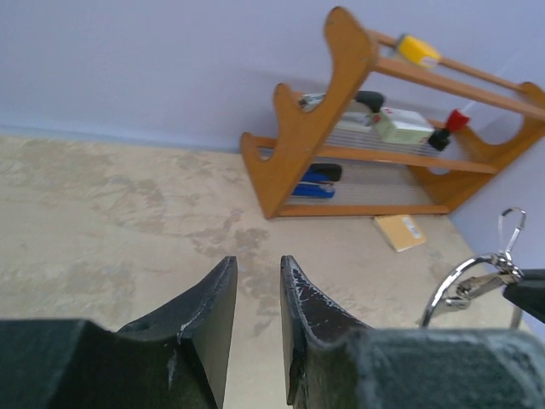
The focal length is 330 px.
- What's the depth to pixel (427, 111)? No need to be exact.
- 76 cm
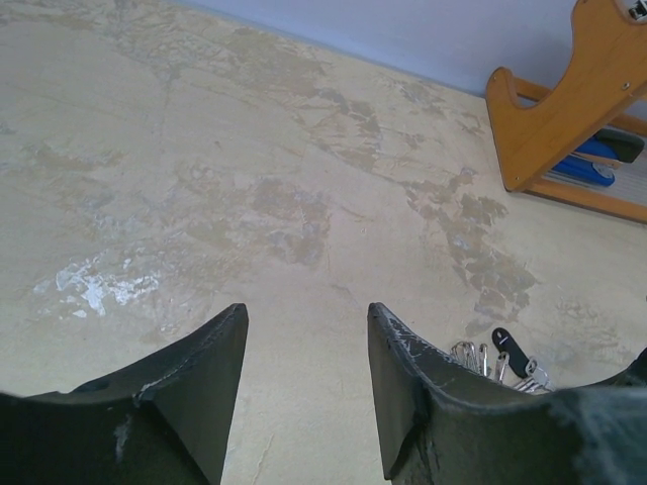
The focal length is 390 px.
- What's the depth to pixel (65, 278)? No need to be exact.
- 28 cm
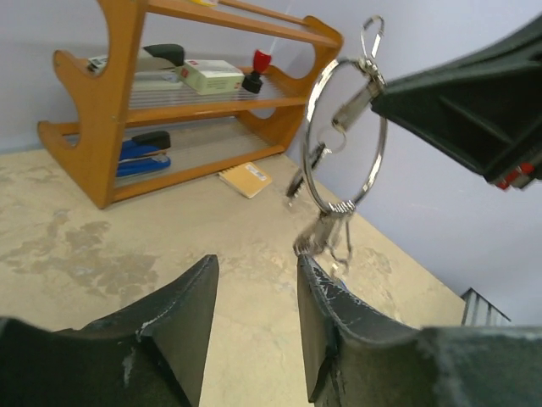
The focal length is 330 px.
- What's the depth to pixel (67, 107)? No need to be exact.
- 54 cm
